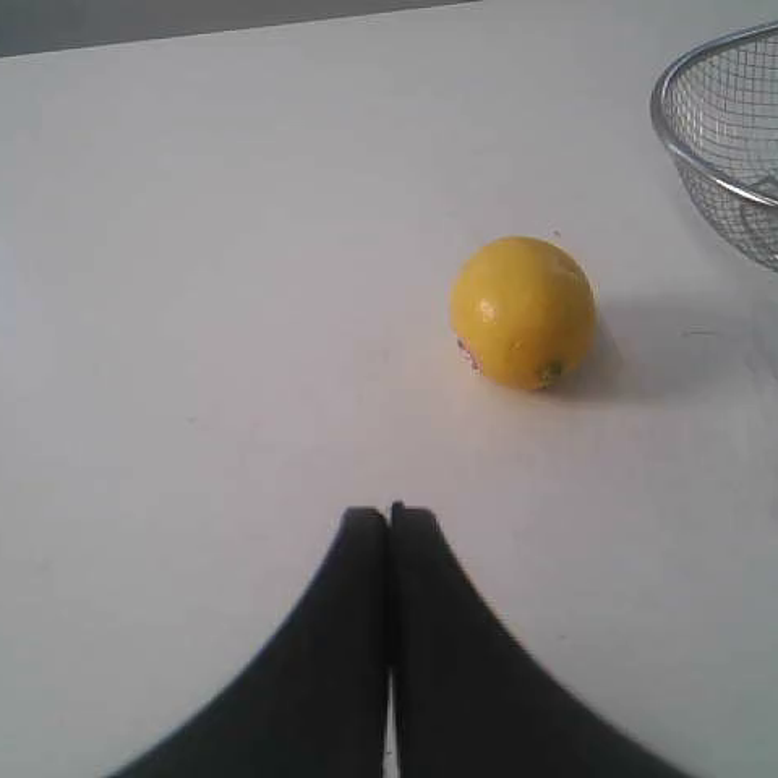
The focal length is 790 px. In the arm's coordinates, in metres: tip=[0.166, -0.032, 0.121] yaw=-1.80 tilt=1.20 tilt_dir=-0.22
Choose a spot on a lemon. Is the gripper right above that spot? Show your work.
Lemon: at (521, 295)
Going straight down, the gripper lands: below the image
Error right in the image ≈ 0.049 m
Error up in the image ≈ 0.163 m
Image right, in the arm's axes = (cos(yaw), sin(yaw)) = (cos(-1.80), sin(-1.80)) = (-0.227, -0.974)
Image up, in the arm's axes = (-sin(yaw), cos(yaw)) = (0.974, -0.227)
Move = error right × image right + error up × image up = 0.049 × (-0.227, -0.974) + 0.163 × (0.974, -0.227) = (0.148, -0.085) m
Goal = tip + move = (0.166, -0.032) + (0.148, -0.085) = (0.314, -0.117) m
Distance to move = √(0.148² + (-0.085)²) = 0.171 m
Lined up (within 0.02 m)? 0.171 ≥ 0.02, so no
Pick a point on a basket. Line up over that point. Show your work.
Basket: at (777, 114)
Going straight down, the gripper lands: below the image
Error right in the image ≈ 0.215 m
Error up in the image ≈ 0.347 m
Image right, in the arm's axes = (cos(yaw), sin(yaw)) = (cos(-1.80), sin(-1.80)) = (-0.227, -0.974)
Image up, in the arm's axes = (-sin(yaw), cos(yaw)) = (0.974, -0.227)
Move = error right × image right + error up × image up = 0.215 × (-0.227, -0.974) + 0.347 × (0.974, -0.227) = (0.289, -0.288) m
Goal = tip + move = (0.166, -0.032) + (0.289, -0.288) = (0.455, -0.320) m
Distance to move = √(0.289² + (-0.288)²) = 0.408 m
Lined up before moving (within 0.02 m)? 0.408 ≥ 0.02, so no
